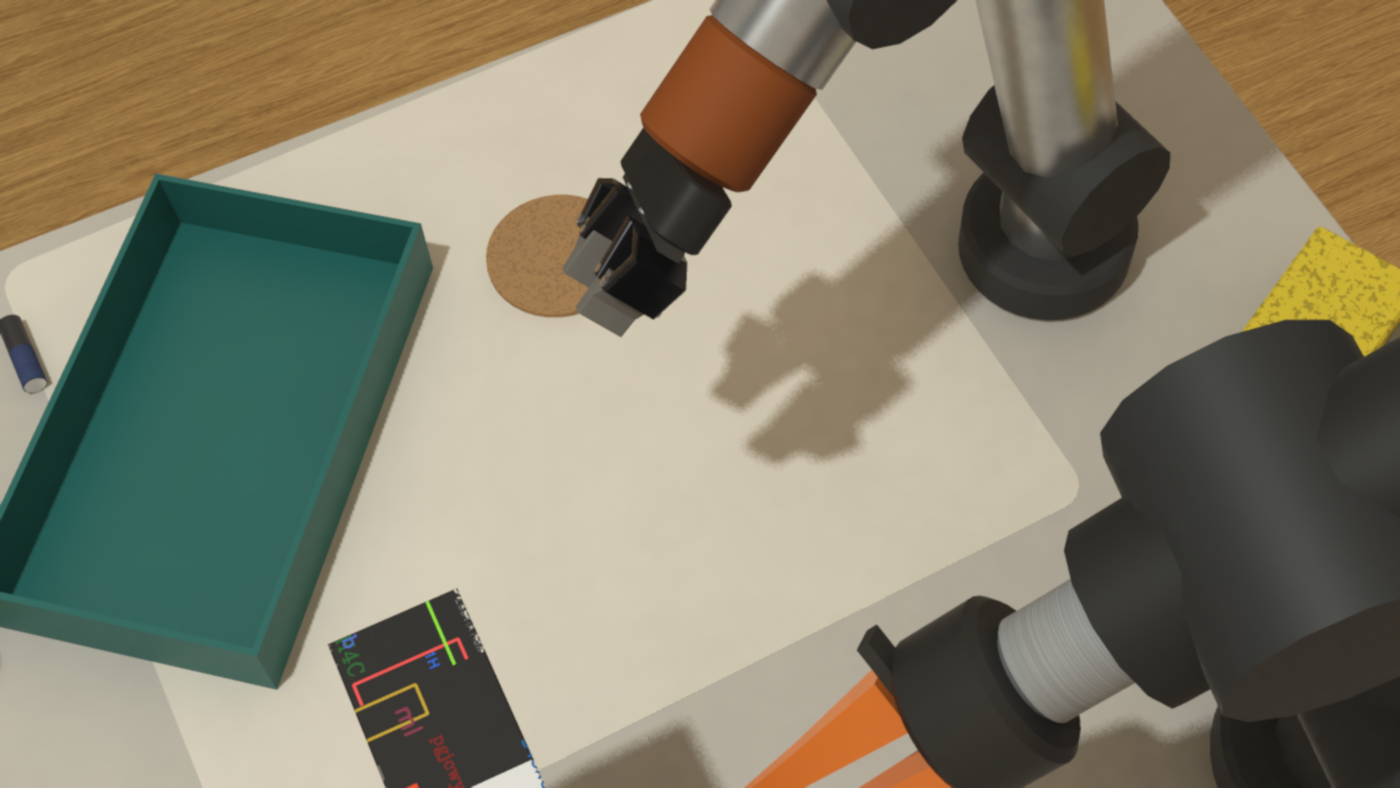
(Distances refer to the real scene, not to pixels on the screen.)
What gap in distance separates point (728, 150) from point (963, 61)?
0.450m

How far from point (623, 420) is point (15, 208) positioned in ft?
4.874

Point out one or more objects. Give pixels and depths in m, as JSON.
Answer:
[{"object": "tray", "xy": [209, 429], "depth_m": 1.116}]

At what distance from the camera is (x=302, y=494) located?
1093mm

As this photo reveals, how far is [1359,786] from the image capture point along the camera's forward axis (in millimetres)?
859

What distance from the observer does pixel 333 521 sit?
3.532 ft

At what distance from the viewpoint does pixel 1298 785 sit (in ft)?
3.147

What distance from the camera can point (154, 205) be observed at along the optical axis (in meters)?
1.151

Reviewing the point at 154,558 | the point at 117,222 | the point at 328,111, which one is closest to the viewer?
the point at 154,558

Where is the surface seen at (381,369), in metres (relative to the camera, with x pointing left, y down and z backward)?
(0.183, -0.014, -1.109)

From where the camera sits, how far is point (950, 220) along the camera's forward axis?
1.175 metres

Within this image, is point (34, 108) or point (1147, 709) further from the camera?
point (34, 108)

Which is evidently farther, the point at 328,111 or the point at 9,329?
the point at 328,111

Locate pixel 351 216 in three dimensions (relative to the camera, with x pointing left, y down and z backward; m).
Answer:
(0.205, -0.104, -1.133)

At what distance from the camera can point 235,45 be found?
8.087ft

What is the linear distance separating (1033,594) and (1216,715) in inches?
4.55

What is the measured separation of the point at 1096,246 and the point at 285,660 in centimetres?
50.4

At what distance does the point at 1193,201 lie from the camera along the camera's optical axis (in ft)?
3.861
